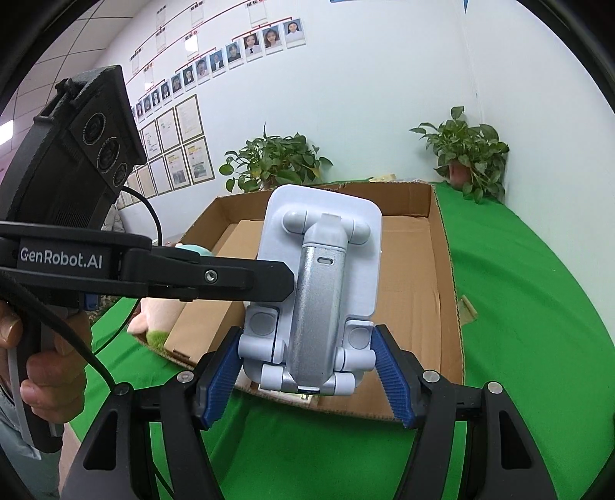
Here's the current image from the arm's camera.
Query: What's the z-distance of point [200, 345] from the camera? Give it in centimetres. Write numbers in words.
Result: Twenty-seven centimetres
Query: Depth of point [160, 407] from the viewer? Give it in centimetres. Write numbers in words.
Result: Six centimetres
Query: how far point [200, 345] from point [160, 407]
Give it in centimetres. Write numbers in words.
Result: Twenty-three centimetres
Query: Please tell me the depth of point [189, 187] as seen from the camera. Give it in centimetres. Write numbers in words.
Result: One hundred fifty-three centimetres
